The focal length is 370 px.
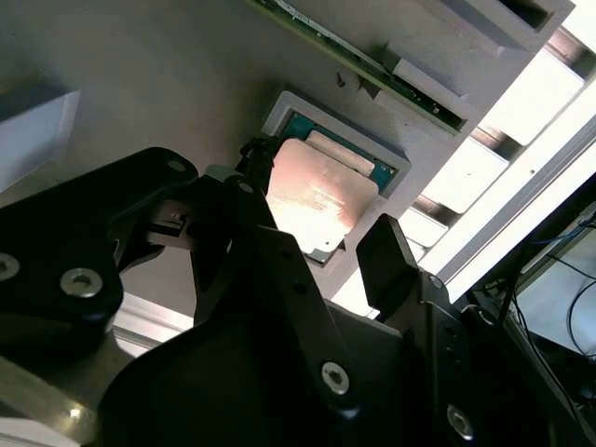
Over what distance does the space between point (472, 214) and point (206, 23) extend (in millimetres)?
142

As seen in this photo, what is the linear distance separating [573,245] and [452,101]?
3.868ft

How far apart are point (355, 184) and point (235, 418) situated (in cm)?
10.1

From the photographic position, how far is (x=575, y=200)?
38.05 inches

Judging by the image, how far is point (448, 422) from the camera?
2.62 inches

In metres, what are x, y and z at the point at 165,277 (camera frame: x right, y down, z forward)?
(-0.068, 0.030, 0.190)

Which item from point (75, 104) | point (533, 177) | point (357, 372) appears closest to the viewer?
point (357, 372)

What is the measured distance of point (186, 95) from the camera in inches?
5.54

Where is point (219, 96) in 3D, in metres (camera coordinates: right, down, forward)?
(-0.030, -0.048, 0.141)

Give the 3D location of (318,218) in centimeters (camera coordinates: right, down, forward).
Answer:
(0.9, -0.1, 15.1)

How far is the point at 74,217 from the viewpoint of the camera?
0.250 ft

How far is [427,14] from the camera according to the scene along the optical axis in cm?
12.5

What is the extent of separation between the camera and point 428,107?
12.2 centimetres

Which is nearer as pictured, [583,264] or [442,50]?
[442,50]

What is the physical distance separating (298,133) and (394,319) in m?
0.07

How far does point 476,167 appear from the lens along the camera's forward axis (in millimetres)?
163

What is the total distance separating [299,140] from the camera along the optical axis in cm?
13.5

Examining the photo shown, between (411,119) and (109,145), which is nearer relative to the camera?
(411,119)

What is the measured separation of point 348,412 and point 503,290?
1.31 metres

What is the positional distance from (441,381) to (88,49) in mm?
153

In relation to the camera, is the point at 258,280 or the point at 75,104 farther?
the point at 75,104

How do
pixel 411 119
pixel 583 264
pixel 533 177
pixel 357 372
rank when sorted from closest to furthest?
pixel 357 372
pixel 411 119
pixel 533 177
pixel 583 264

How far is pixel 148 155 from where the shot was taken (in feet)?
0.34
